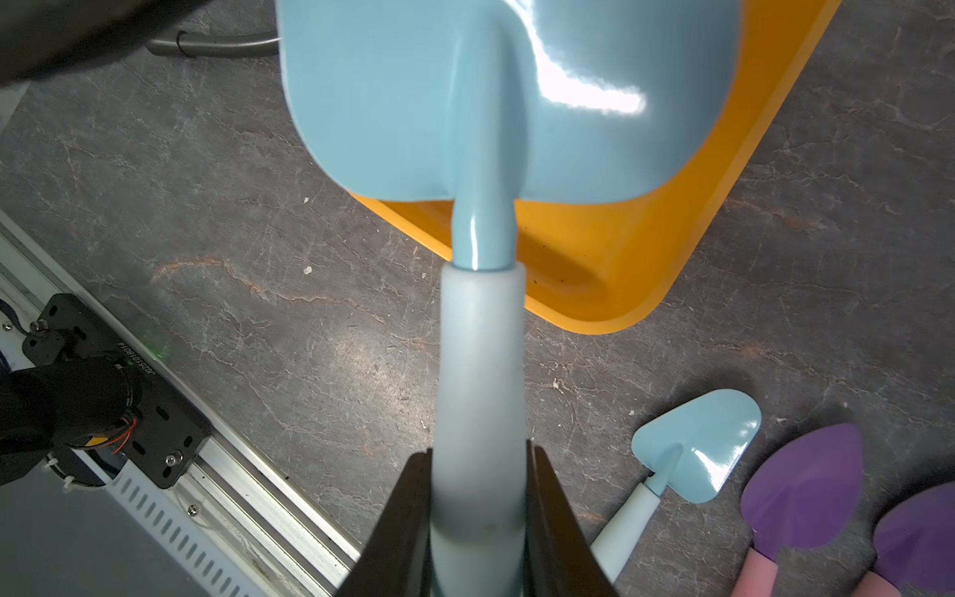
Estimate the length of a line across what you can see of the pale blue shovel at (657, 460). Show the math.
Actual span ≈ 6.8 cm
Edge pixels: (634, 433), (692, 502)
Apparent span = √((692 - 634)² + (502 - 433)²) = 90 px
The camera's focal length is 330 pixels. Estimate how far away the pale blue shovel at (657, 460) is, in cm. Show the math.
Depth = focal length × actual span / apparent span = 330 × 6.8 / 90 = 24.9 cm
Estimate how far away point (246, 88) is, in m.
0.309
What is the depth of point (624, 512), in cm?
26.8
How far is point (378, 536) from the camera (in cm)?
6.8
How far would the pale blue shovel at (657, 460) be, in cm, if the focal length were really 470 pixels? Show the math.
Depth = focal length × actual span / apparent span = 470 × 6.8 / 90 = 35.5 cm
